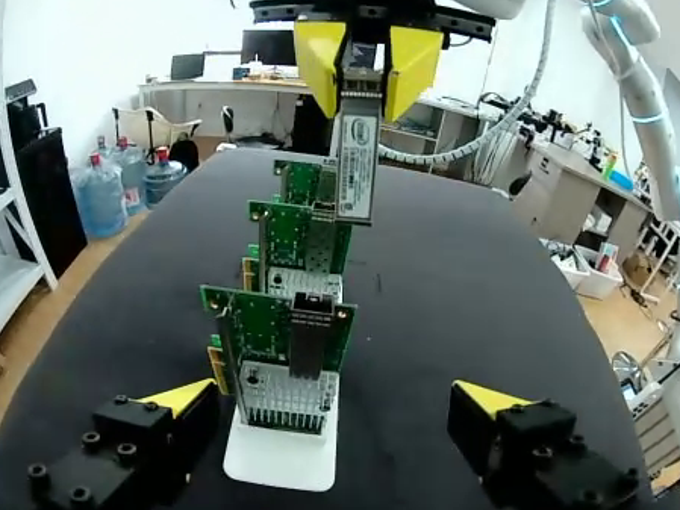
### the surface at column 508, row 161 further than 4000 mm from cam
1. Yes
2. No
2

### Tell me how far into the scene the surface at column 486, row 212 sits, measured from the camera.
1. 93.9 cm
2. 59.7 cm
2

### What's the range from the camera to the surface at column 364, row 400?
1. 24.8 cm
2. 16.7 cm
1

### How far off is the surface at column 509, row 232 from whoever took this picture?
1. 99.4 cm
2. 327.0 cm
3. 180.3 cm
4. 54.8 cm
4

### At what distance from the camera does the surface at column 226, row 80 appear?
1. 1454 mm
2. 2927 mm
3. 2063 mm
3

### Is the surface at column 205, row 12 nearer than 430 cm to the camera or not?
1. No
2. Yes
2

